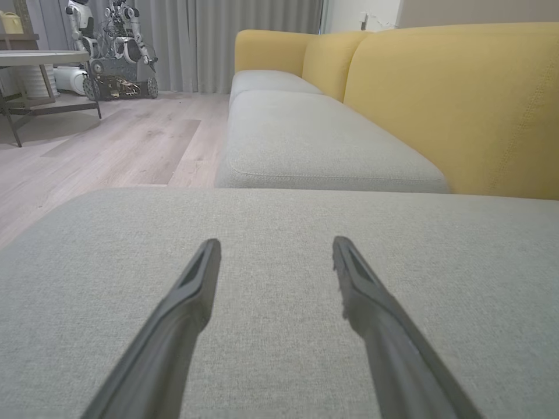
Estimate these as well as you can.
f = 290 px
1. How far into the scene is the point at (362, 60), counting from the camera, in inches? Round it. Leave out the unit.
53
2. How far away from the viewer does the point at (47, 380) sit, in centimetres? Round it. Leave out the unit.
18
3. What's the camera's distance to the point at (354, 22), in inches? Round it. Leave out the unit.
89
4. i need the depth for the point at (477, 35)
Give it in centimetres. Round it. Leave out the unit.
71
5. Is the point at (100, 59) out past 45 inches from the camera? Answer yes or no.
Yes
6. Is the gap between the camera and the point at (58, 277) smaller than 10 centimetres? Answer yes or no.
No
